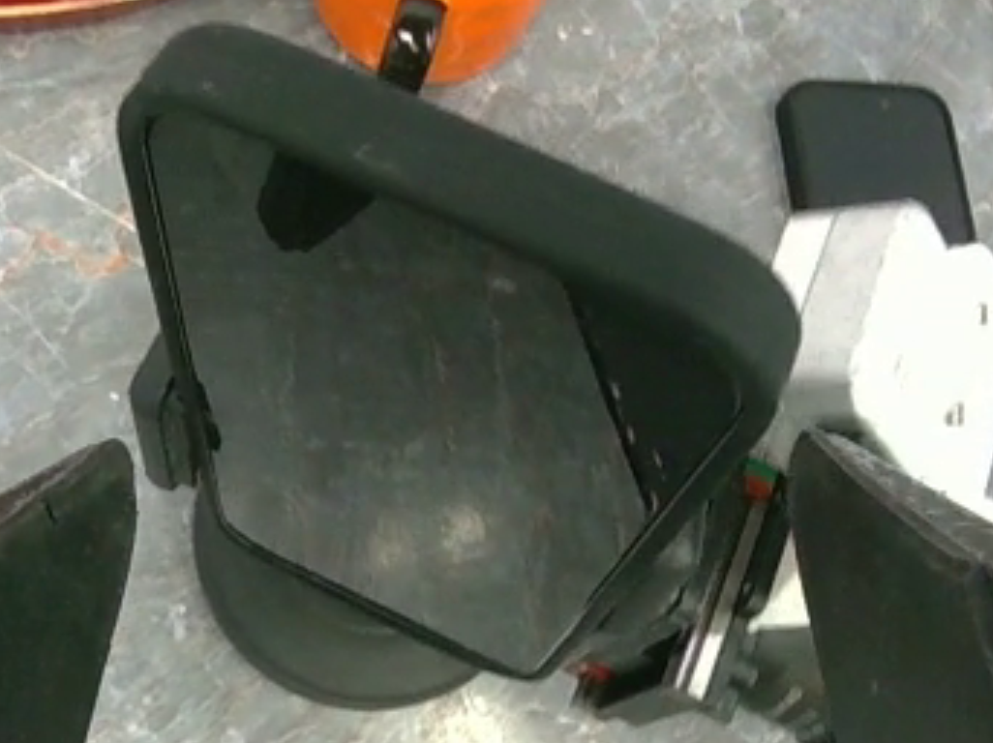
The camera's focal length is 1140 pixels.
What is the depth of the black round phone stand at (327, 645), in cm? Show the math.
Real size ≈ 8.0 cm
Edge pixels: (194, 561), (415, 701)
Size in pixels = √((415 − 194)² + (701 − 561)²) = 262 px
Distance = focal length × real size ÷ size in pixels = 1140 × 8.0 ÷ 262 = 34.8 cm
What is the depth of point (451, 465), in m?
0.171
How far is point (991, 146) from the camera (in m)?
0.484
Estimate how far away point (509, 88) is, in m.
0.431
